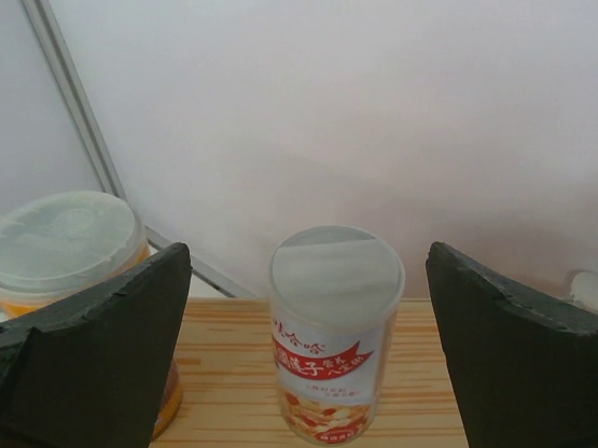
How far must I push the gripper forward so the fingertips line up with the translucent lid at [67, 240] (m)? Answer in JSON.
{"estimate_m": 0.020}

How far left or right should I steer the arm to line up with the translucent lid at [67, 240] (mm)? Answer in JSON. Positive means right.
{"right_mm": -104}

